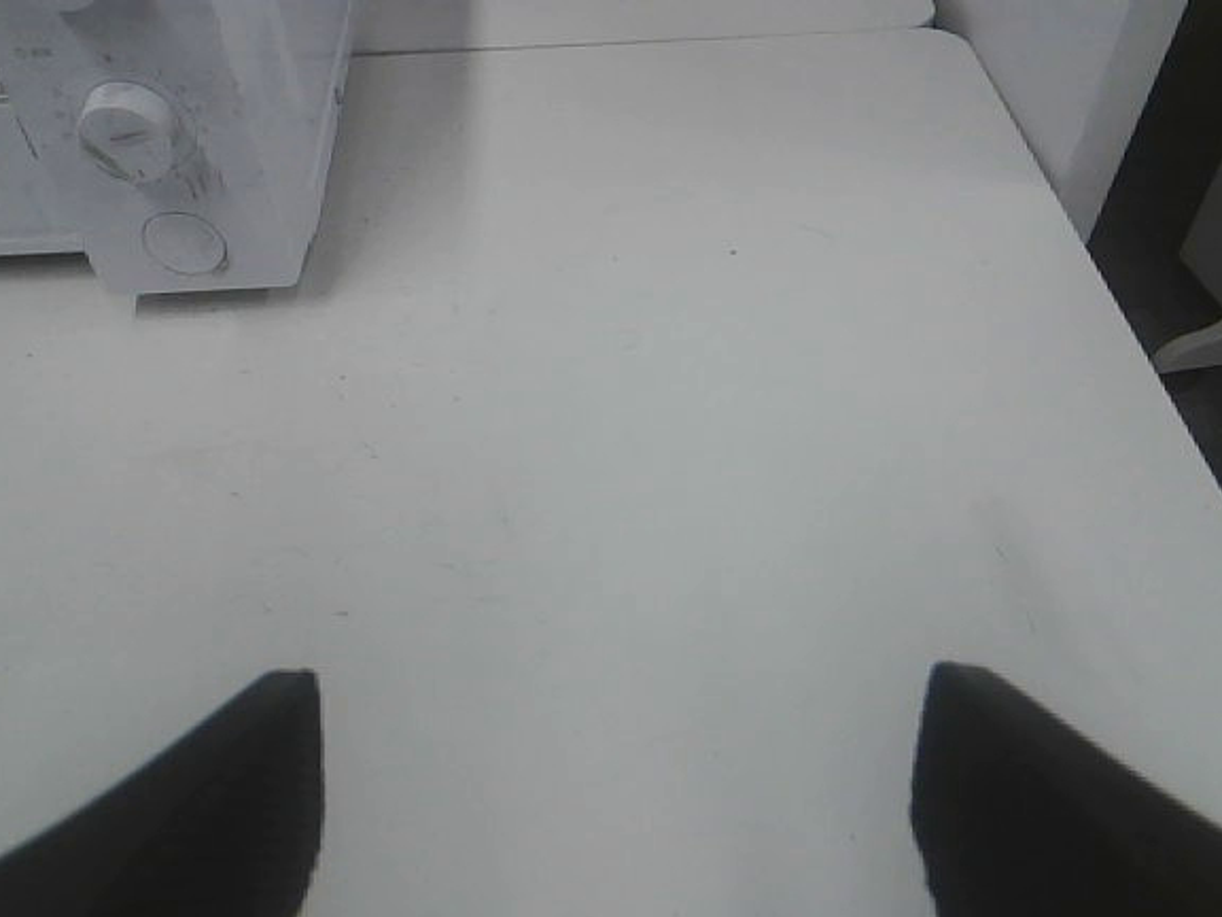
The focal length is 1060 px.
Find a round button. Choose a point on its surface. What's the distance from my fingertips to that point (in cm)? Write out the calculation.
Where the fingertips would meet: at (619, 743), depth ≈ 12.0 cm
Round button: at (183, 243), depth ≈ 49.1 cm
Forward = object depth − fingertip depth = 49.1 − 12.0 = 37.1 cm
Right of the fingertips ≈ -20.0 cm
Down from the fingertips ≈ -13.5 cm
Straight-line distance = √(forward² + right² + down²) = √(37.1² + (-20.0)² + (-13.5)²) = 44.3 cm
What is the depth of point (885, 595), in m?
0.415
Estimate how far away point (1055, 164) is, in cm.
59.6
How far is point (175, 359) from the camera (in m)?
0.508
